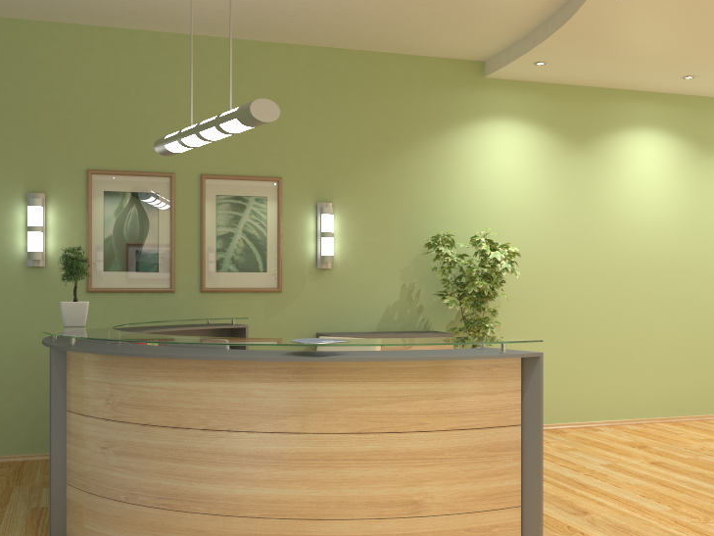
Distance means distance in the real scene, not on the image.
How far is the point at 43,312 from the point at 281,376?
3.75 m

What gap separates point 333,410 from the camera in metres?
3.91

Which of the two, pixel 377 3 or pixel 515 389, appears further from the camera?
pixel 377 3

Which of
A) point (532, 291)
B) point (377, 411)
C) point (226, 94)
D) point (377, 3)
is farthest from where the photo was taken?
point (532, 291)

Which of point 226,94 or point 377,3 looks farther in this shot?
point 226,94

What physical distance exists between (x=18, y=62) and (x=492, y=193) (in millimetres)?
4241

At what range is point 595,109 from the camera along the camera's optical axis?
28.0 ft

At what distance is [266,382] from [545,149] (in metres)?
5.22

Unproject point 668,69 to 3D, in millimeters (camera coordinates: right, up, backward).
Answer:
(2817, 1797, -7816)

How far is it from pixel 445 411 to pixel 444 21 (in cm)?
398

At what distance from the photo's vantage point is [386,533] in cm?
391

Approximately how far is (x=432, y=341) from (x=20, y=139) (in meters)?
4.43

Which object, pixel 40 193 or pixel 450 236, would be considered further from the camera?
pixel 450 236

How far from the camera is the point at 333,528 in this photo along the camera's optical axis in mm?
3903

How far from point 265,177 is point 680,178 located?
4.30 metres

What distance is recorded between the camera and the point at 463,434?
400cm

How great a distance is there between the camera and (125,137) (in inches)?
284

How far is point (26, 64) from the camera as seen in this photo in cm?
699

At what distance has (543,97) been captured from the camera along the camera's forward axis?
27.5 feet

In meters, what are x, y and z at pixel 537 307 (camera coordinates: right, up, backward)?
(1.74, -0.38, -8.31)

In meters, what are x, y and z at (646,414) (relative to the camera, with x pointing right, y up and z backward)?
(2.92, -1.48, -8.66)

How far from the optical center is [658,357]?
343 inches

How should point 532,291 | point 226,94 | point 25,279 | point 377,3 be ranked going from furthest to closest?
1. point 532,291
2. point 226,94
3. point 25,279
4. point 377,3
